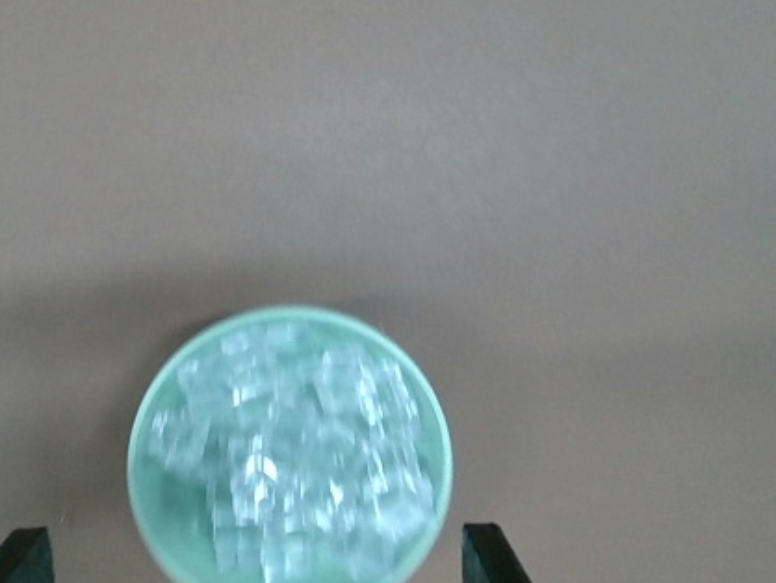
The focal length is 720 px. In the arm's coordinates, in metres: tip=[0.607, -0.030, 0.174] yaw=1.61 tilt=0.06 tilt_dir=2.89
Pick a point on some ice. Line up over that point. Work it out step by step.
Ice: pixel (296, 457)
Spot straight below the gripper: (270, 399)
Offset right in the image ≈ 0.010 m
Offset up in the image ≈ -0.026 m
Image right, in the arm's axes = (cos(yaw), sin(yaw)) = (cos(1.61), sin(1.61)) = (-0.039, 0.999)
Image up, in the arm's axes = (-sin(yaw), cos(yaw)) = (-0.999, -0.039)
Move = offset right · image right + offset up · image up = 0.010 · (-0.039, 0.999) + (-0.026) · (-0.999, -0.039) = (0.026, 0.011) m
New position = tip + move = (0.607, -0.030) + (0.026, 0.011) = (0.633, -0.019) m
Length of the move = √(0.026² + 0.011²) = 0.028 m
Lined up already (within 0.02 m)? 0.028 ≥ 0.02, so no
